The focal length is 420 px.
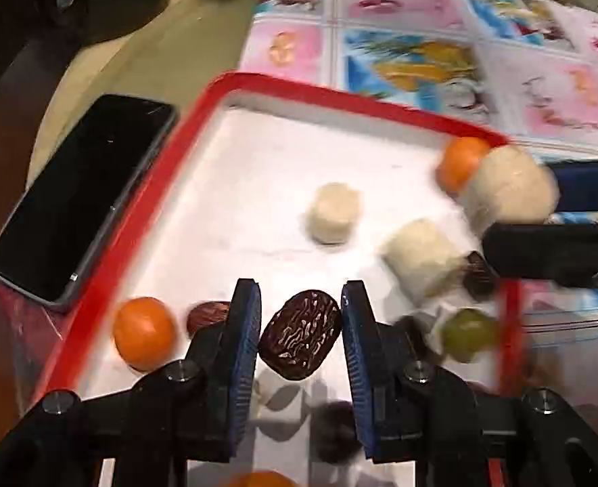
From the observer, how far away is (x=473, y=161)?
22.8 cm

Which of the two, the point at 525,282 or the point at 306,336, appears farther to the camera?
the point at 525,282

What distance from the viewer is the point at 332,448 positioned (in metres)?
0.16

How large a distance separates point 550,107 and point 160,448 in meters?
0.37

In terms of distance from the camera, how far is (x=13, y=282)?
0.688ft

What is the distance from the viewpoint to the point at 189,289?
21.6cm

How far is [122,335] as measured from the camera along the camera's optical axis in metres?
0.18

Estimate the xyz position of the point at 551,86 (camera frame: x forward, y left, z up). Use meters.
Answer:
(0.317, -0.238, 0.138)

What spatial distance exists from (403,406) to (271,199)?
18.1 centimetres

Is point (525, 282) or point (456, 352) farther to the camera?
point (525, 282)

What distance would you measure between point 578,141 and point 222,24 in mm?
344

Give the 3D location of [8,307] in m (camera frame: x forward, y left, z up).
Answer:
(0.219, 0.185, -0.048)

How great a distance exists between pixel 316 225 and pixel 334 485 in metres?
0.13

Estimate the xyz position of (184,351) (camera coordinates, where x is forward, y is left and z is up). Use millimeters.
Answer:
(199, 57, -55)

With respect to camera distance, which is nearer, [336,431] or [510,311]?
[336,431]

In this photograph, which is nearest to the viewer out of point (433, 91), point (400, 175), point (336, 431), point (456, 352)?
point (336, 431)

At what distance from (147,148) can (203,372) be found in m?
0.21

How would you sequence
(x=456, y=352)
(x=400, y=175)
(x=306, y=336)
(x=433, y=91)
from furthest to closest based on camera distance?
(x=433, y=91), (x=400, y=175), (x=456, y=352), (x=306, y=336)

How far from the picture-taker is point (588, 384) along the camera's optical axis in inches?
7.45

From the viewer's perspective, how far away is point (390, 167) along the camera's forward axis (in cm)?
25.8

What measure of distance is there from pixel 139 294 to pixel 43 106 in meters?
0.27

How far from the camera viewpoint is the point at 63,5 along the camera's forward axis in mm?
332

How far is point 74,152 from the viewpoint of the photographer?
0.844 feet
